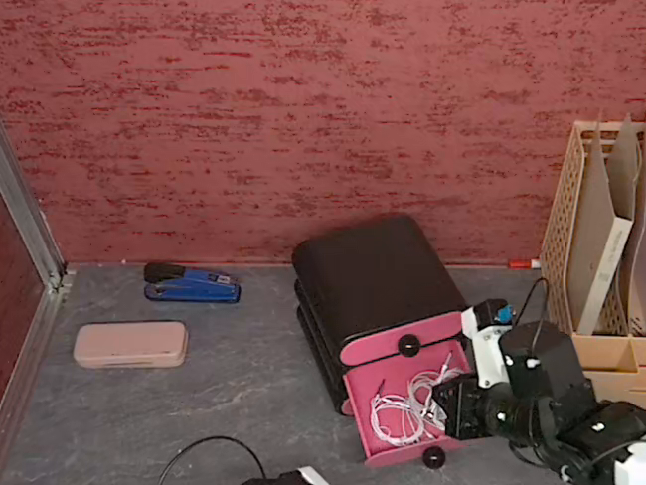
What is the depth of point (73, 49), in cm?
96.4
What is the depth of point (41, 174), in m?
1.12
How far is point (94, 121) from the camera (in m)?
1.05
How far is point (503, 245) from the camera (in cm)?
123.5
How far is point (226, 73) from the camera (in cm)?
98.7
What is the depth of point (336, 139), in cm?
106.8
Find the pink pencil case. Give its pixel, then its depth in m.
(96, 345), 1.105 m
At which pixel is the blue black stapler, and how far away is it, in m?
(162, 282), 1.181 m
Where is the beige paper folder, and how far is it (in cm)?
(601, 238), 90.0 cm
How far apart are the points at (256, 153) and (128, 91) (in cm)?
19.7
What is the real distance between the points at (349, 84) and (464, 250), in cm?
37.7
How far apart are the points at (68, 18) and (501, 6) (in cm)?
55.7
